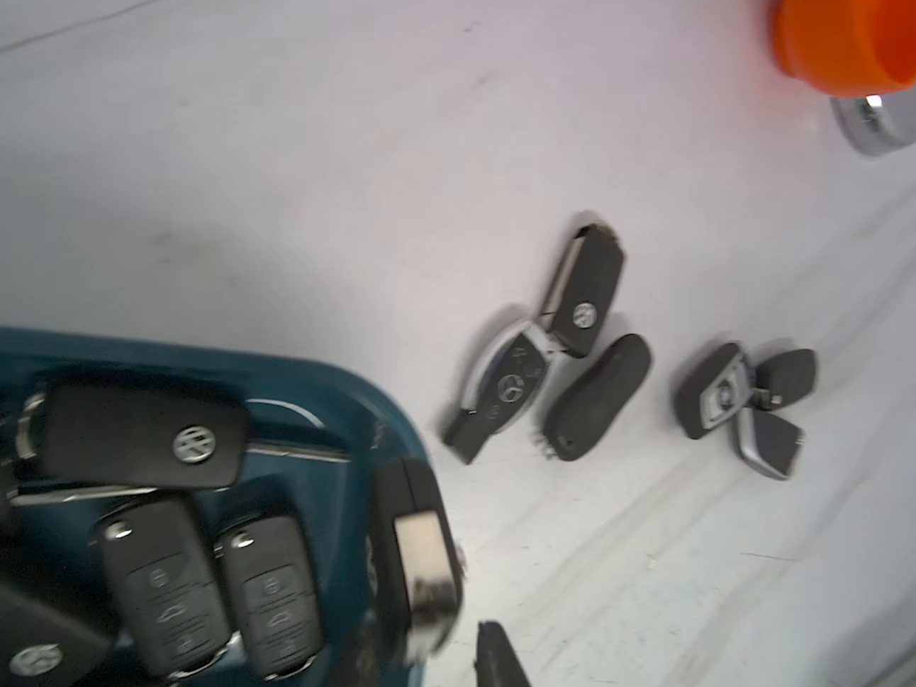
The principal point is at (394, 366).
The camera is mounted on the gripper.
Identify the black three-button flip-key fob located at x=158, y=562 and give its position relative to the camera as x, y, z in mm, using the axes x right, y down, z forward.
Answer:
(-90, 61, 165)
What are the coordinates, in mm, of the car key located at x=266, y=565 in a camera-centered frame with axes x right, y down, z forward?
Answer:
(-59, 69, 183)
